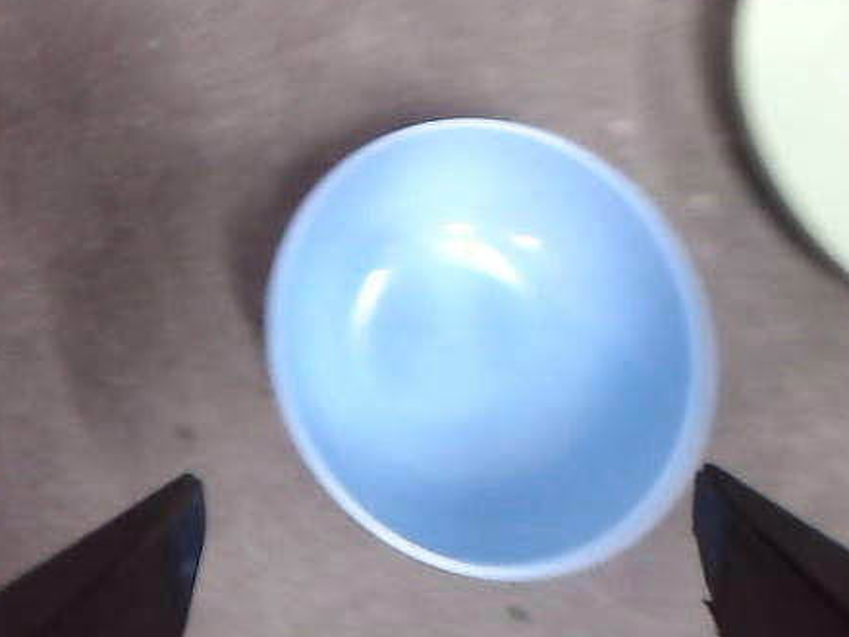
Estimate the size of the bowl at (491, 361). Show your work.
Actual size ≈ 13.8 cm
Edge pixels: (416, 125), (565, 572)
Size in the image = √((565 - 416)² + (572 - 125)²) = 471 px
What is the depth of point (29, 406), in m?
0.27
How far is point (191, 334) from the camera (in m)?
0.29
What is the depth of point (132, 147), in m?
0.29
